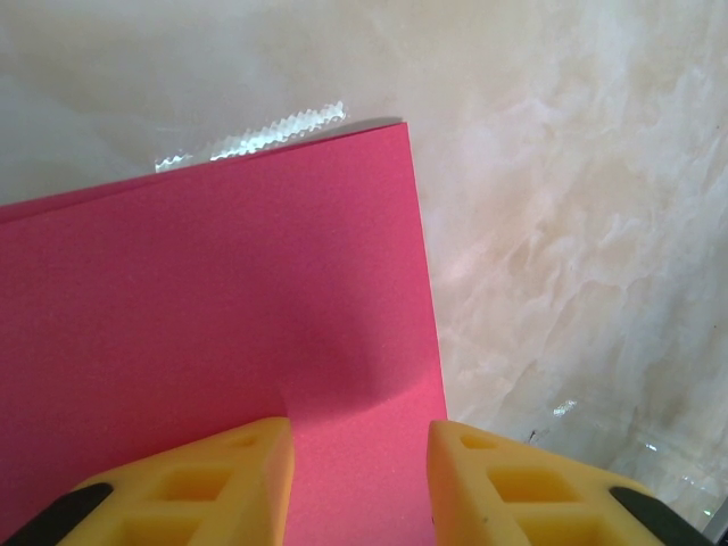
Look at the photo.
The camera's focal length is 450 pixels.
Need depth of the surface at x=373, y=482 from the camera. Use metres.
0.109 m

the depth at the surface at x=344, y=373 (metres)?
0.095 m

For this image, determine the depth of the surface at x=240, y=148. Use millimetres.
74 mm

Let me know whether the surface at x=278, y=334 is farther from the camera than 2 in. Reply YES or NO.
YES

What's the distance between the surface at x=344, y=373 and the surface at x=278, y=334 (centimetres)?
1.9 cm

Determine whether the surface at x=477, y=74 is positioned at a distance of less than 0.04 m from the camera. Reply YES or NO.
NO

